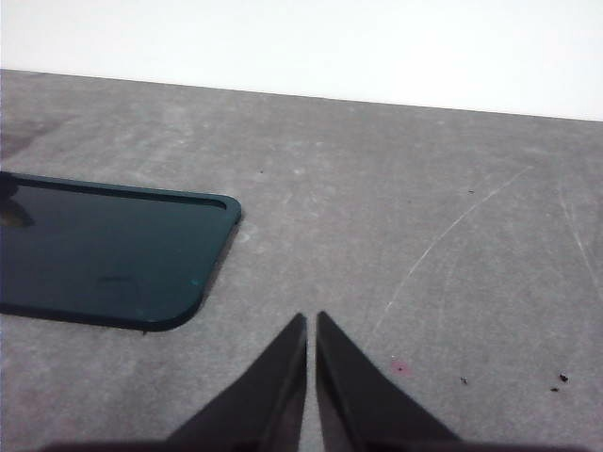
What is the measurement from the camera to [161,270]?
12.29 inches

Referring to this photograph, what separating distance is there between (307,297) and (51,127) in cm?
42.8

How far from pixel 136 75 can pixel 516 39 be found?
0.590 m

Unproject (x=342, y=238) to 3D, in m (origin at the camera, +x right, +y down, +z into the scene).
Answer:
(0.029, 0.012, 0.366)

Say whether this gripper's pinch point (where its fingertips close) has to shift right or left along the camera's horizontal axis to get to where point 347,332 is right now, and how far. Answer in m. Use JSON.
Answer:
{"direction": "right", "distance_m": 0.024}

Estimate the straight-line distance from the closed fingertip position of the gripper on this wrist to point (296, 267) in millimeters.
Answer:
206

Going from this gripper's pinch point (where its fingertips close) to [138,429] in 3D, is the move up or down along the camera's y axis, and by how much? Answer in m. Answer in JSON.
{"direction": "down", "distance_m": 0.074}

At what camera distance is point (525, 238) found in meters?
0.382

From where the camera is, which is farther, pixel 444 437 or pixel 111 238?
pixel 111 238

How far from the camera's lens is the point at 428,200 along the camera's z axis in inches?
16.97

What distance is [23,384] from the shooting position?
232mm

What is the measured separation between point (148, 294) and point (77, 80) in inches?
22.09

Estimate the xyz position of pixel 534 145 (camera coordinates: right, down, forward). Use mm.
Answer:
(303, -107, 574)

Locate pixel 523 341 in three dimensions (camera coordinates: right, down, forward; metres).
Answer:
(0.140, 0.076, 0.279)

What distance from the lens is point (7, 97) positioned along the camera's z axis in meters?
0.613

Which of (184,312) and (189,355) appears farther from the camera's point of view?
(184,312)

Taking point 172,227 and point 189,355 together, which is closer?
point 189,355

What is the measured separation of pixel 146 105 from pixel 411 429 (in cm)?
63.3

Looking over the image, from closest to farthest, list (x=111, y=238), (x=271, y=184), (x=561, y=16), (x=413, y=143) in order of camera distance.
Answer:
1. (x=111, y=238)
2. (x=271, y=184)
3. (x=413, y=143)
4. (x=561, y=16)

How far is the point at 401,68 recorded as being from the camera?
65.2cm

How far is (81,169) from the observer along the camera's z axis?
1.452 feet

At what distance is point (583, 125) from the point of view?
656mm

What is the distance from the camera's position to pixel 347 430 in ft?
0.248

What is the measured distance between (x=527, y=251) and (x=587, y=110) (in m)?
0.430

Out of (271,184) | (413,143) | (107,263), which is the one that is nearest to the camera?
(107,263)

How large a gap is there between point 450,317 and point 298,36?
0.506 meters

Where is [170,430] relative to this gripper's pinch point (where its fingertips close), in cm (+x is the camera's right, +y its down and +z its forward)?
(-7.1, 7.4, 9.2)
